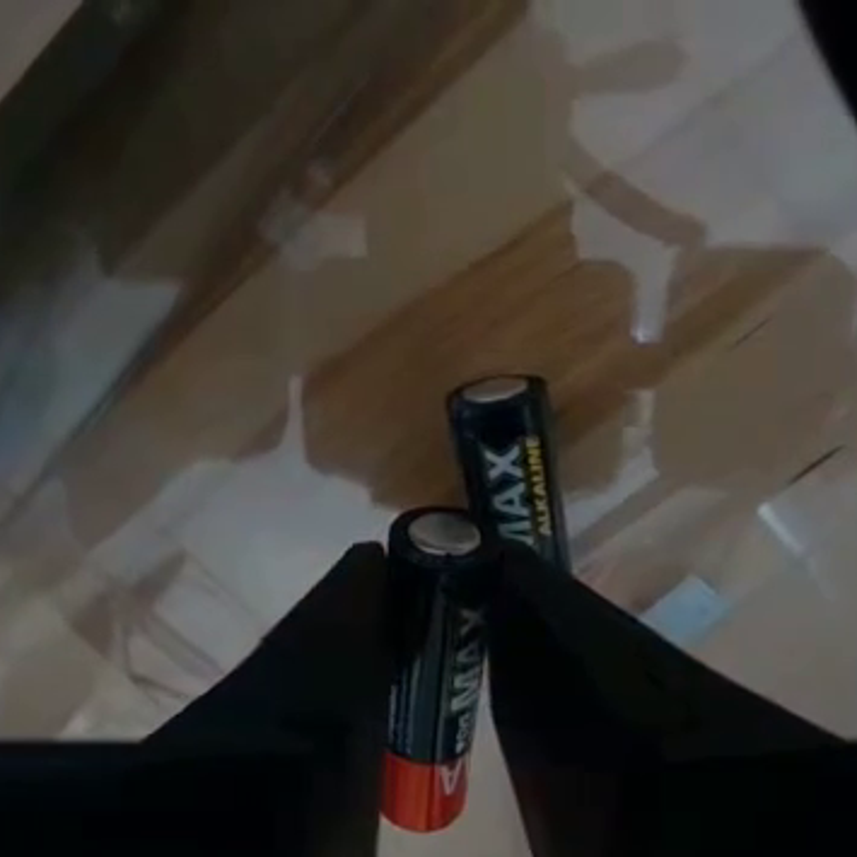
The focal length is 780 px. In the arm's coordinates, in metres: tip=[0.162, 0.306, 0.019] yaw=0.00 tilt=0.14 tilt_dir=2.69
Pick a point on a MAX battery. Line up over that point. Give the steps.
MAX battery: pixel (435, 633)
Going straight down, the gripper lands at: (429, 577)
Offset right in the image ≈ 0.002 m
Offset up in the image ≈ 0.001 m
Image right, in the arm's axes = (cos(yaw), sin(yaw)) = (cos(0.00), sin(0.00)) = (1.000, 0.000)
Image up, in the arm's axes = (-sin(yaw), cos(yaw)) = (0.000, 1.000)
Move = offset right * image right + offset up * image up = 0.002 * (1.000, 0.000) + 0.001 * (0.000, 1.000) = (0.002, 0.001) m
Target = tip + move = (0.162, 0.306) + (0.002, 0.001) = (0.164, 0.307) m
Length of the move = sqrt(0.002^2 + 0.001^2) = 0.002 m
Lined up before the move (within 0.02 m)? 0.002 < 0.02, so yes
